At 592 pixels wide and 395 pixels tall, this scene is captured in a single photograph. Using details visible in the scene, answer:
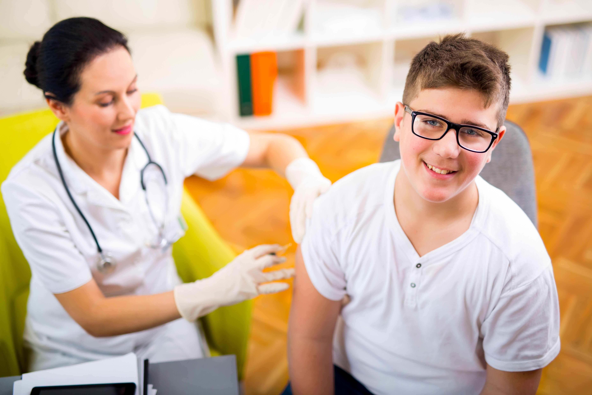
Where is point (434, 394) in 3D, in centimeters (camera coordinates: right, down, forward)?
(29, 41, 105)

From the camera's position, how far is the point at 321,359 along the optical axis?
3.70 feet

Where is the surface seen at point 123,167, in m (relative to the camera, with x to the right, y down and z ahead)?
(-0.45, -0.08, 1.31)

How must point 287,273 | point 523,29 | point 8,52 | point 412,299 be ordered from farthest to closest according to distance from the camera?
1. point 523,29
2. point 8,52
3. point 287,273
4. point 412,299

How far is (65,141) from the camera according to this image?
1.25m

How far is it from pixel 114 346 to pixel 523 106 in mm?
2809

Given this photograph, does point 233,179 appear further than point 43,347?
Yes

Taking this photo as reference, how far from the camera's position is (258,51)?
2715 millimetres

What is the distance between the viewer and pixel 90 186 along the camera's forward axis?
3.96 ft

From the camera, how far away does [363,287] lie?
104 centimetres

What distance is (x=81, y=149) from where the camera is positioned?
1.22 m

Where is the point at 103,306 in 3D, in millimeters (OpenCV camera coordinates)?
(-443, 251, 1155)

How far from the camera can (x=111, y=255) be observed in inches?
48.9

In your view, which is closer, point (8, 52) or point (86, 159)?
point (86, 159)

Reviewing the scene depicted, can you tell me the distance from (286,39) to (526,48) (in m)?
1.49

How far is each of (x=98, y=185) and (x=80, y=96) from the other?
220 millimetres

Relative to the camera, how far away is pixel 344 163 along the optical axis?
2717mm

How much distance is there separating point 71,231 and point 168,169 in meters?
0.31

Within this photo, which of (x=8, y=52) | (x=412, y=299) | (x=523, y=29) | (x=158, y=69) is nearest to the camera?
(x=412, y=299)

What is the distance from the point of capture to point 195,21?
2885 millimetres

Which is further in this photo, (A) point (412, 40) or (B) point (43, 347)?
(A) point (412, 40)

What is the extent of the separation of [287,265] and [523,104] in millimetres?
1953

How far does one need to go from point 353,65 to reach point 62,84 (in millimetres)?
2390
